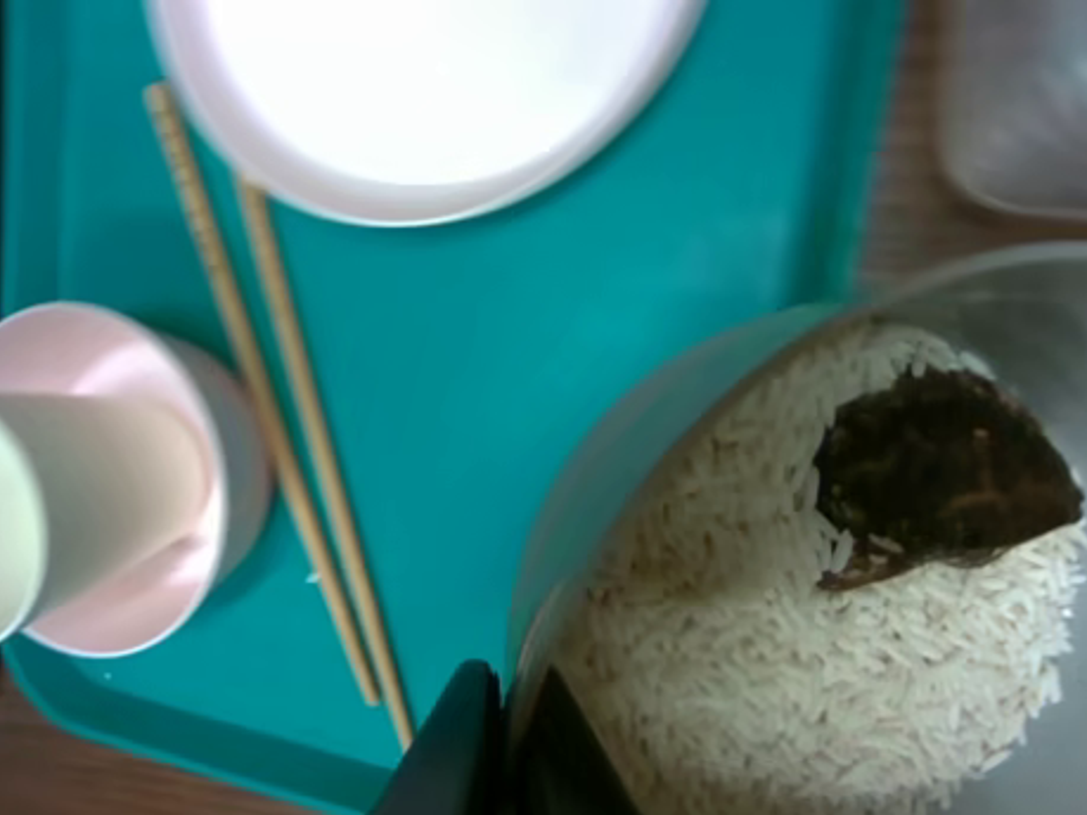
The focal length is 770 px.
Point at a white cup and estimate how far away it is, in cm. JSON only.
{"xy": [15, 489], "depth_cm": 21.6}
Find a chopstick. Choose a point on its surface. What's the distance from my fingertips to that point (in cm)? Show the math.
Where the fingertips would meet: at (503, 705), depth ≈ 9.5 cm
Chopstick: at (157, 95), depth ≈ 27.6 cm
Ahead = object depth - fingertip depth = 27.6 - 9.5 = 18.1 cm
Right of the fingertips ≈ -12.6 cm
Down from the fingertips ≈ -15.3 cm
Total distance = √(ahead² + right² + down²) = √(18.1² + (-12.6)² + (-15.3)²) = 26.8 cm
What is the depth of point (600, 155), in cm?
24.5
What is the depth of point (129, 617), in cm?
27.1
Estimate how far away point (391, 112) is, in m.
0.254
